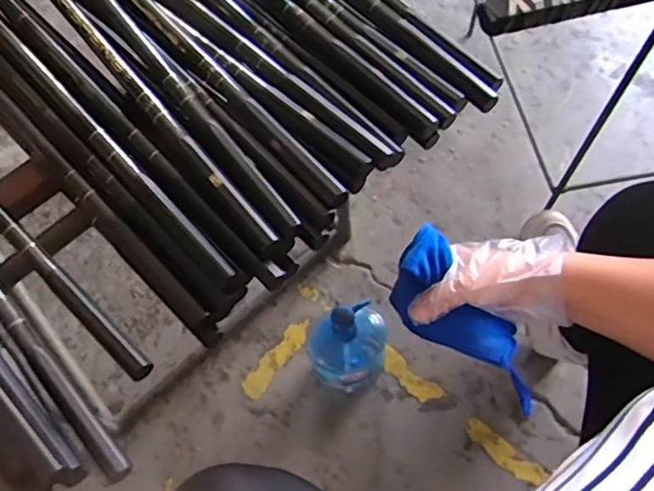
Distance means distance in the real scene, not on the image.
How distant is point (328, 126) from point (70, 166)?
0.780ft

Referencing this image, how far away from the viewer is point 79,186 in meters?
0.515

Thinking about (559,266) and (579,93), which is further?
(579,93)

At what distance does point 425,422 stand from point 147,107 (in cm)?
64.7

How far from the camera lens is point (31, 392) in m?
0.453

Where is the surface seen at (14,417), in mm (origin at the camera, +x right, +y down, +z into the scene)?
(-225, 123, 412)

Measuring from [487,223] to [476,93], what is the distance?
563 millimetres

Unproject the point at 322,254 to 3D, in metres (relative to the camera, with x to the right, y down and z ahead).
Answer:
(-0.008, 0.016, 1.033)

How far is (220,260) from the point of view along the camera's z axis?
17.71 inches

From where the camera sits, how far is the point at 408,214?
1.047 metres

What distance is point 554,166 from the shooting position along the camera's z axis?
1.030 metres

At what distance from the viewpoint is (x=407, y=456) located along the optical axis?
2.908ft

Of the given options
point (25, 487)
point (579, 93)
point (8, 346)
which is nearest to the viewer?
point (25, 487)

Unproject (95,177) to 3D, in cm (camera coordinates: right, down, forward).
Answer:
(-21.1, -6.1, 52.2)

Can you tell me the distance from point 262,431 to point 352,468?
15.8cm

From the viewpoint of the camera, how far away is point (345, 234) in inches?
40.50

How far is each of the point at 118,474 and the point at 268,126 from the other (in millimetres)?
294

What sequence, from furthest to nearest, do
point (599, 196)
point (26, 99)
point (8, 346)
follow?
1. point (599, 196)
2. point (26, 99)
3. point (8, 346)

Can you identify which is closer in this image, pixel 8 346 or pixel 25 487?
pixel 25 487

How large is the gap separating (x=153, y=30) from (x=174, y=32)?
21mm

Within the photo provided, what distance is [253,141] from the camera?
48.8 cm

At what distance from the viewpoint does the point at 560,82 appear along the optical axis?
1.107 meters

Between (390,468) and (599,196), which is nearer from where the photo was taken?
(390,468)
